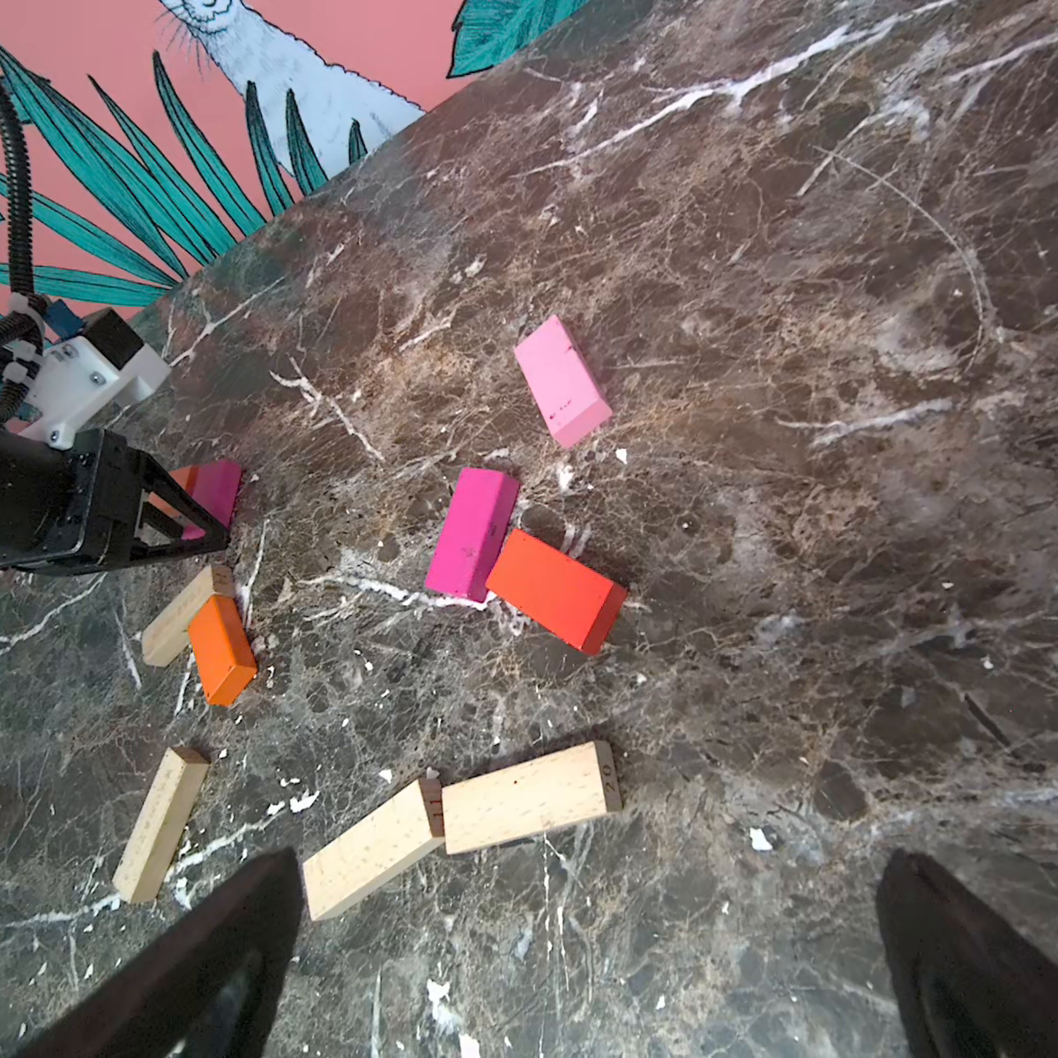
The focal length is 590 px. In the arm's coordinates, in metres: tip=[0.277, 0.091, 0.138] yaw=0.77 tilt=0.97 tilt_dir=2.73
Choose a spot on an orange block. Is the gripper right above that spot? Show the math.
Orange block: pixel (541, 582)
Spot straight below the gripper: (770, 848)
Gap right in the picture ≈ -0.084 m
Gap up in the picture ≈ 0.096 m
Picture right, in the arm's axes = (cos(yaw), sin(yaw)) = (cos(0.77), sin(0.77)) = (0.718, 0.696)
Picture up, in the arm's axes = (-sin(yaw), cos(yaw)) = (-0.696, 0.718)
Move = gap right · picture right + gap up · picture up = -0.084 · (0.718, 0.696) + 0.096 · (-0.696, 0.718) = (-0.127, 0.010) m
Target = tip + move = (0.277, 0.091) + (-0.127, 0.010) = (0.150, 0.101) m
Length of the move = √((-0.127)² + 0.010²) = 0.127 m
Lined up (within 0.02 m)? 0.127 ≥ 0.02, so no
